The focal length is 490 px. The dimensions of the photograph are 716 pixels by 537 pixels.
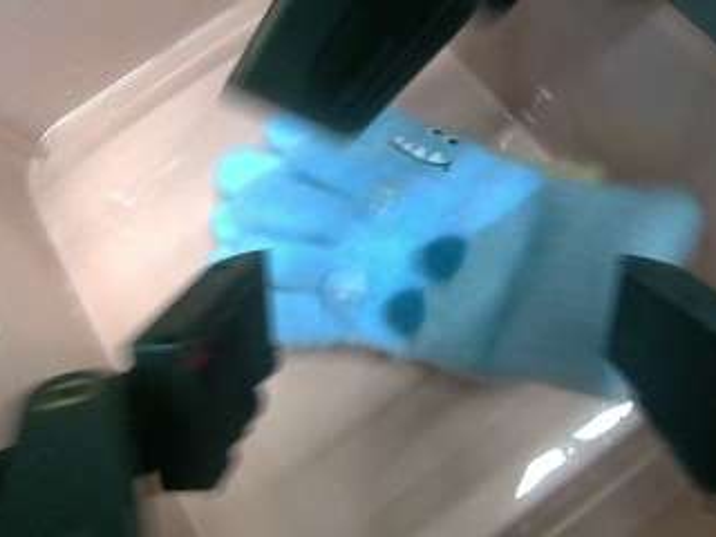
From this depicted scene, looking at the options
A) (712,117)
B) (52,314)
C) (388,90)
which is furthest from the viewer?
(52,314)

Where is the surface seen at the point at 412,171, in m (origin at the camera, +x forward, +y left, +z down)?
(0.157, -0.018, -0.032)

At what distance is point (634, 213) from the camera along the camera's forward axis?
12.6 cm

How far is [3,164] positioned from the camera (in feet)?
0.655

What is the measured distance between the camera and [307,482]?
15.7 cm

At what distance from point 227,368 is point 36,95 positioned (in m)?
0.184

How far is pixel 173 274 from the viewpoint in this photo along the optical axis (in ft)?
0.614

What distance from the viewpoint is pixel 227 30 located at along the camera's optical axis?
214 millimetres

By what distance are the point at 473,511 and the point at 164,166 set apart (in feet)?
0.557

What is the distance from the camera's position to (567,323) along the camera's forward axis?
0.404 feet

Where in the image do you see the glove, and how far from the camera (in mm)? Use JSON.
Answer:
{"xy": [415, 262], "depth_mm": 145}

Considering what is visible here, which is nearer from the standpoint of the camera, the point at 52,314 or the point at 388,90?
the point at 388,90

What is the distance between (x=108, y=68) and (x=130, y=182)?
51mm

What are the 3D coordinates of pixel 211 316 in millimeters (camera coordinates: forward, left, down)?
(73, 21, 7)

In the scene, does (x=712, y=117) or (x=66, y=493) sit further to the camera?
(x=712, y=117)

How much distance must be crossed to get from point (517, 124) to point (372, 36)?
4.61 inches

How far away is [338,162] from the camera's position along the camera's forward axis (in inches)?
6.47

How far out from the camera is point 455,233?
5.67 inches
